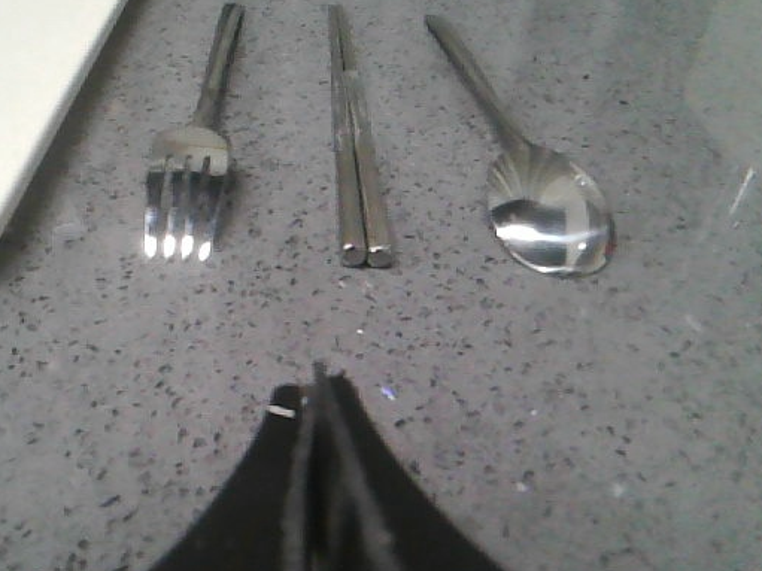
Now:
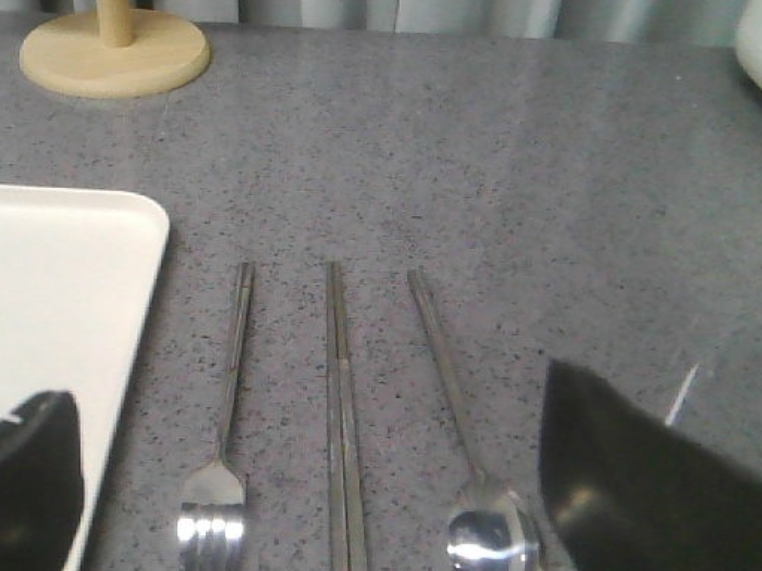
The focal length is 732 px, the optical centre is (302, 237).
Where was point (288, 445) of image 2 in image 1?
[285, 138]
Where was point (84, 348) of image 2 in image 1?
[36, 56]
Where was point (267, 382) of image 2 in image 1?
[259, 91]
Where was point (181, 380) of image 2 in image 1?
[153, 87]
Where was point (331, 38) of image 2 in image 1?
out of view
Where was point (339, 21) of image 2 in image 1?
out of view
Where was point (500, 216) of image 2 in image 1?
out of view
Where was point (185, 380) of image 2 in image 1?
[159, 87]
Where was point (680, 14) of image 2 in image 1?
out of view
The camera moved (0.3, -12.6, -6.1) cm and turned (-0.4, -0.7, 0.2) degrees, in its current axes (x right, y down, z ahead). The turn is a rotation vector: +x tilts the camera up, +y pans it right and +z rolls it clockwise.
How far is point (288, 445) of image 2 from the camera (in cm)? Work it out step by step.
Same point in image 1: (285, 138)
Lens distortion: small
With the camera's turn undone = (285, 138) rotated by (0.4, 0.7, -0.2) degrees = (294, 133)
Disparity in y = 133 - 445 = -312 px
Pixels from centre = 133 - 237 = -104 px
Depth = (focal length × move down - pixels from centre × move ahead) / disparity = (732 × (-12.6) - (-104) × (-6.1)) / (-312) = (-9223.2 - 634.4) / (-312) = -9857.6 / (-312) = 31.6 cm
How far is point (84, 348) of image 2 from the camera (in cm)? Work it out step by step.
Same point in image 1: (36, 56)
Lens distortion: small
With the camera's turn undone = (36, 56) rotated by (0.4, 0.7, -0.2) degrees = (45, 52)
Disparity in y = 52 - 348 = -296 px
Pixels from centre = 52 - 237 = -185 px
Depth = (focal length × move down - pixels from centre × move ahead) / disparity = (732 × (-12.6) - (-185) × (-6.1)) / (-296) = (-9223.2 - 1128.5) / (-296) = -10351.7 / (-296) = 35.0 cm
